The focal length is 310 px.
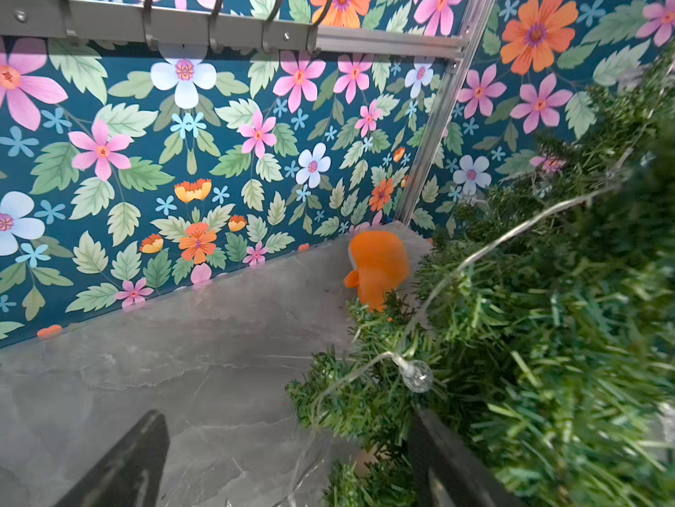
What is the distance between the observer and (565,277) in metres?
0.17

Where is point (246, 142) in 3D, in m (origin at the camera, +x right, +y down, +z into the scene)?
(-0.154, -0.174, 0.500)

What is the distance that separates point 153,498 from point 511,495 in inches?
3.29

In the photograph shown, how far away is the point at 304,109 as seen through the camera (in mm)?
538

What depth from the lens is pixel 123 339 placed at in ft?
1.48

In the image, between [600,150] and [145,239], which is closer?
[600,150]

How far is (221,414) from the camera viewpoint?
40.7 centimetres

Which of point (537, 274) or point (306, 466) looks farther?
point (306, 466)

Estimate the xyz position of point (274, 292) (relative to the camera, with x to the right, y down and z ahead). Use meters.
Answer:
(-0.128, 0.073, 0.604)

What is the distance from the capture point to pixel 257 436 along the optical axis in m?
0.40

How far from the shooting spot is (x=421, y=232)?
0.93m

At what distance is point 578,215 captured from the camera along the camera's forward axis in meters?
0.16

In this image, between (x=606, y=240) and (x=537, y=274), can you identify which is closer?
(x=606, y=240)

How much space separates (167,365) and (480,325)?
1.442 ft

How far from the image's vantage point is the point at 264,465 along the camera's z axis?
14.86 inches

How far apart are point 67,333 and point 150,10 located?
0.44 m

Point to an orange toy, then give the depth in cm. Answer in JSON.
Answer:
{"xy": [378, 266], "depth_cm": 61.8}

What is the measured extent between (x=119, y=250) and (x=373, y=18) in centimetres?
55.1

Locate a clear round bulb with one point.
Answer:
(418, 376)
